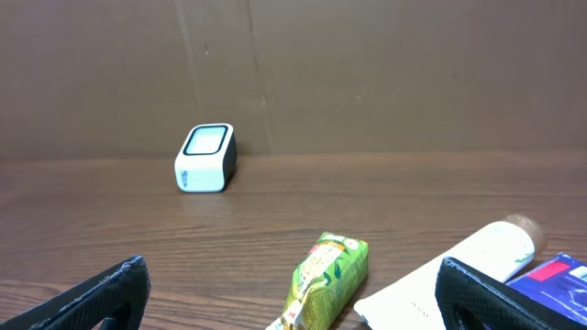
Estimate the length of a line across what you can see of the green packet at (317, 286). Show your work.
Actual size ≈ 5.6 cm
Edges: (294, 270), (343, 305)
Apparent size = √((343 − 294)² + (305 − 270)²) = 60 px
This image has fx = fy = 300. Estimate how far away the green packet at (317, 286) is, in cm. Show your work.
Depth = focal length × actual size ÷ apparent size = 300 × 5.6 ÷ 60 = 28.0 cm
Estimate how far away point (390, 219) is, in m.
0.410
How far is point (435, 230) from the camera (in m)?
0.380
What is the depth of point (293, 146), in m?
0.636
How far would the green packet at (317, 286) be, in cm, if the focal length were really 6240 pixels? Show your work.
Depth = focal length × actual size ÷ apparent size = 6240 × 5.6 ÷ 60 = 582.4 cm
